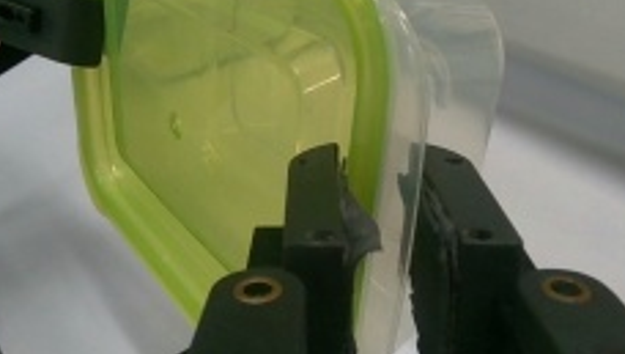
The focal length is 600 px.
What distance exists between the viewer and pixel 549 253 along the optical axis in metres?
0.258

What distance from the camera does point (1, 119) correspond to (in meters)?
0.464

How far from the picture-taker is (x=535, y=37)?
0.328m

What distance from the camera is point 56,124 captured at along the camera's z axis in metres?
0.437

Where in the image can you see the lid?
(198, 94)

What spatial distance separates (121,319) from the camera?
305 millimetres

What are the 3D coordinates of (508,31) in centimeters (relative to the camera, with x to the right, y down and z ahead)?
(11.3, -8.4, 33.9)

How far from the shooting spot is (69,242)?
13.87 inches

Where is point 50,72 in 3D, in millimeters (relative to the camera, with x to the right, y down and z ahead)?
(-213, -85, 487)

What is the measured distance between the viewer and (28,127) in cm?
44.6

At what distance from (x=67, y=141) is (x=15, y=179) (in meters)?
0.042

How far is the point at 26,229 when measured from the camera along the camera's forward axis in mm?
372

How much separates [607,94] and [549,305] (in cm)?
27.4
